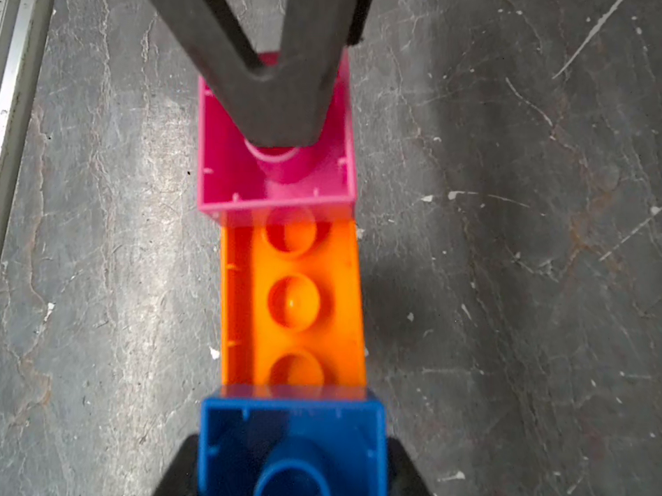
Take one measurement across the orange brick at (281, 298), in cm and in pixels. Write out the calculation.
Actual span ≈ 3.1 cm
Opposite edges: (223, 298), (360, 298)
Apparent span = 360 − 223 = 137 px
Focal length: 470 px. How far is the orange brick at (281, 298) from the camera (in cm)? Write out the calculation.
Distance from the camera = focal length × actual span / apparent span = 470 × 3.1 / 137 = 10.6 cm
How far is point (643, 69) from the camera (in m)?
0.241
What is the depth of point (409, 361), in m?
0.223
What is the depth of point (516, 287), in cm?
22.5
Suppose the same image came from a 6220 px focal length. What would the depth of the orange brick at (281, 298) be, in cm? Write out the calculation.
Distance from the camera = focal length × actual span / apparent span = 6220 × 3.1 / 137 = 140.7 cm
